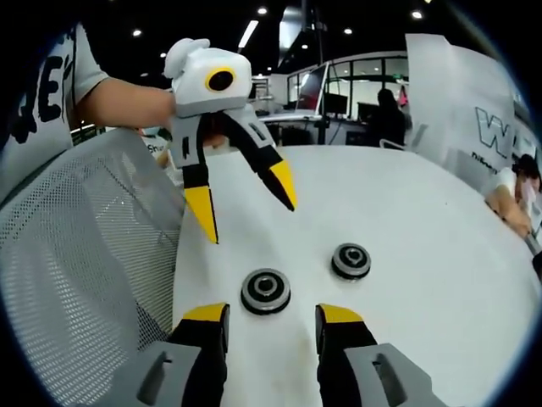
Compared with the spot at 239,85, the spot at 191,241 is farther from the lens by 88 millimetres.
The picture puts the spot at 301,313 at a depth of 140 millimetres.
When the spot at 361,266 and the spot at 294,217 are compared by camera distance, the farther is the spot at 294,217.
From the spot at 191,241 to the spot at 239,85 it is 190 millimetres.
Between the spot at 346,316 and the spot at 362,228, the one lying at greater depth is the spot at 362,228.
The segment joining the spot at 362,228 and the spot at 346,316 has a length of 182 millimetres.
The straight-line distance between the spot at 361,266 and the spot at 301,313 is 74 millimetres.
